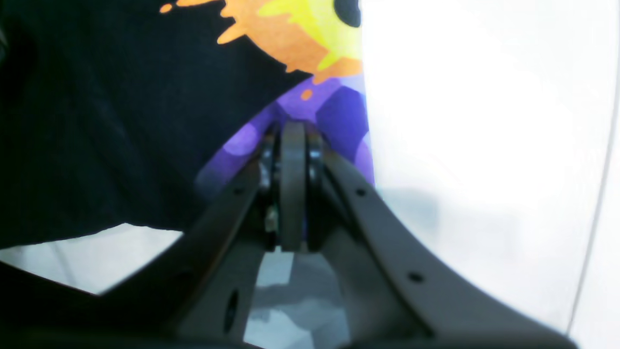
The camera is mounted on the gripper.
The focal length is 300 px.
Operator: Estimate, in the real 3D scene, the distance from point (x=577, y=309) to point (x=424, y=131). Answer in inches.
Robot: 4.0
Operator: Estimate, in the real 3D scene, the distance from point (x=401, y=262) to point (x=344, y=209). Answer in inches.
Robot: 0.9
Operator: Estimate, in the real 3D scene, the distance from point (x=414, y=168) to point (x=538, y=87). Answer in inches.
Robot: 2.3
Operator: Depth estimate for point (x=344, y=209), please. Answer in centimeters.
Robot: 7.9
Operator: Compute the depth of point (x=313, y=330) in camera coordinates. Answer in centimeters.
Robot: 17.5
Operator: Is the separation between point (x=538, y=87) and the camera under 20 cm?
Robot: yes
